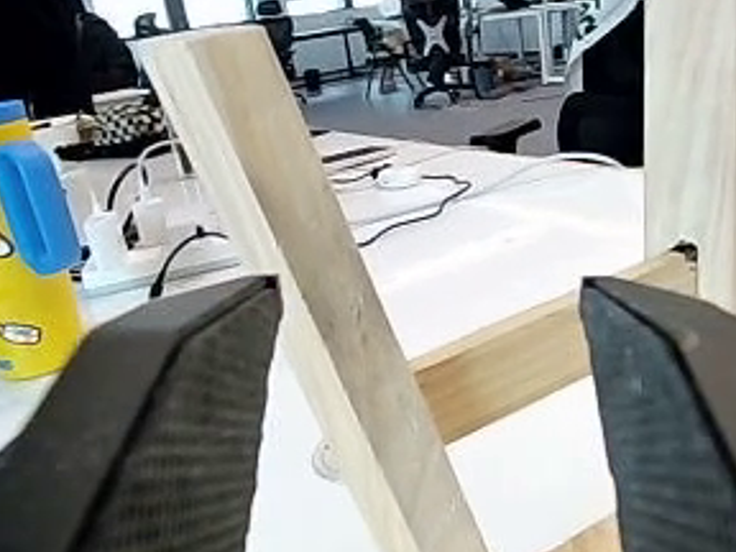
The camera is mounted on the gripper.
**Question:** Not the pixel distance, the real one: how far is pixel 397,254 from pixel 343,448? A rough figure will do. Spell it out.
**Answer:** five hundred sixty-one millimetres

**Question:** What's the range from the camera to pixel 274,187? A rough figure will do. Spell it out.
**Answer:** one hundred seventy millimetres

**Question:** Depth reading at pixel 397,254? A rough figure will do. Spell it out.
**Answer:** seven hundred fifty-seven millimetres

